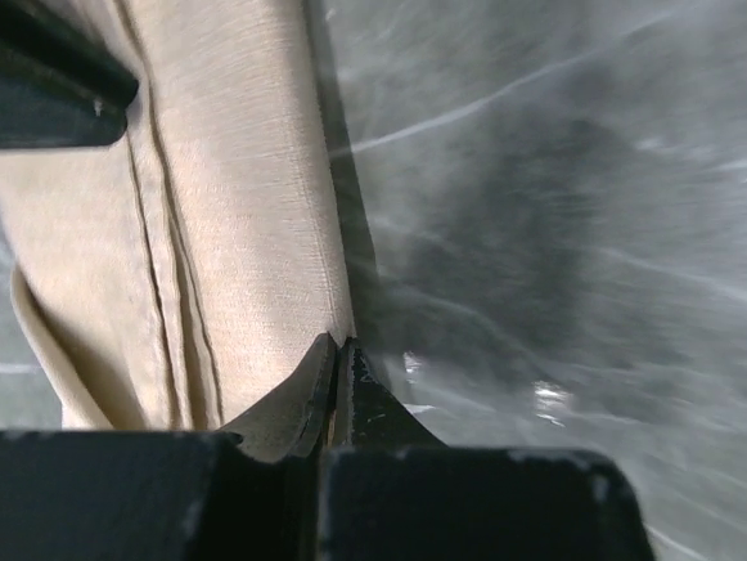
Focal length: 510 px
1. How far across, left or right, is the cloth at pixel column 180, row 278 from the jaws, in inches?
left 2.3
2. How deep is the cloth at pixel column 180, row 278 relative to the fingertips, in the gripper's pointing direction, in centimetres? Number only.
3.3
